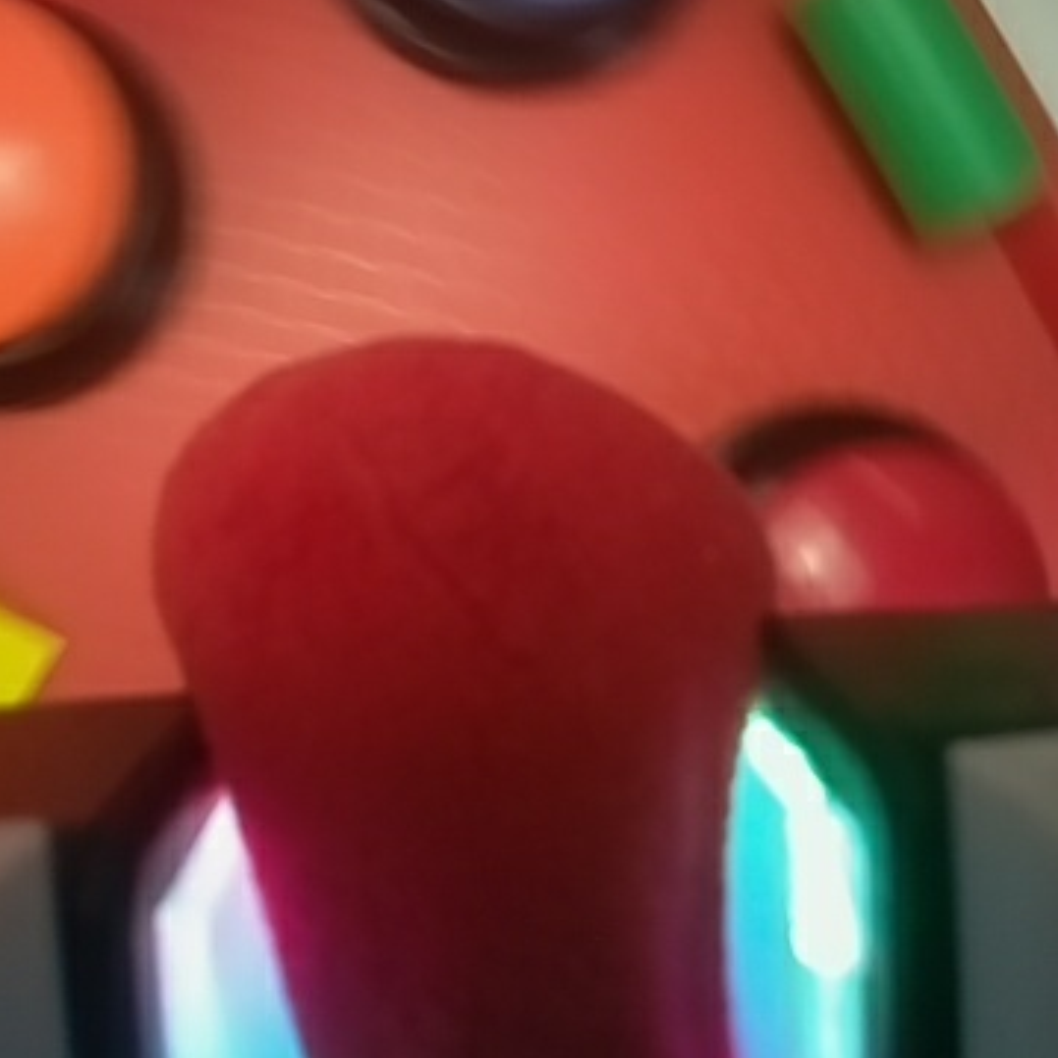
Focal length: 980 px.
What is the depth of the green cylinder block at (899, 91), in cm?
20.8
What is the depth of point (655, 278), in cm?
22.2
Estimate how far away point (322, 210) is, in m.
0.214
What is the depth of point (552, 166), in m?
0.220
